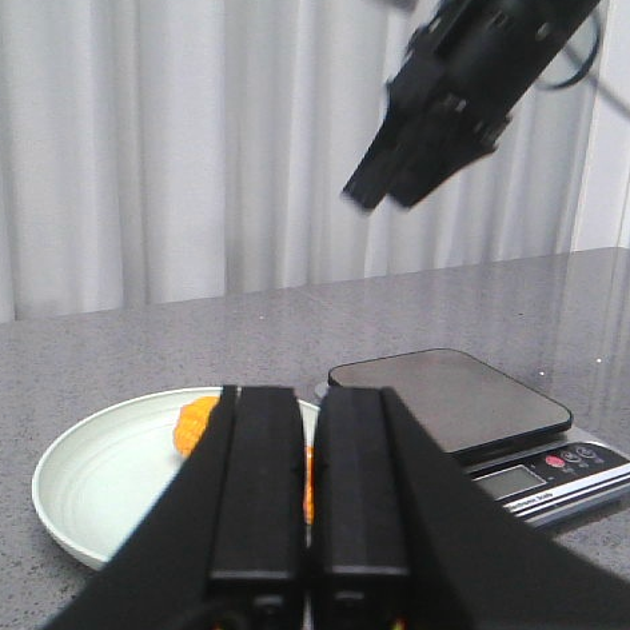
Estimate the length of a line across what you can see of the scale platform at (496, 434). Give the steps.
Physical span ≈ 19.7 cm
Opposite edges: (374, 360), (606, 501)
Span in the image = √((606 − 374)² + (501 − 360)²) = 271 px
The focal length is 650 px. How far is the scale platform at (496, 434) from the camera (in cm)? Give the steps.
Depth = focal length × physical span / span in the image = 650 × 19.7 / 271 = 47.3 cm
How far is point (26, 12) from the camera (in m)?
0.63
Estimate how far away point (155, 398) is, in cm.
48.1
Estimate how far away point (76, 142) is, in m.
0.68
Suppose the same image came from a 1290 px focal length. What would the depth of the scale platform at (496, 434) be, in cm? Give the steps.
Depth = focal length × physical span / span in the image = 1290 × 19.7 / 271 = 93.8 cm
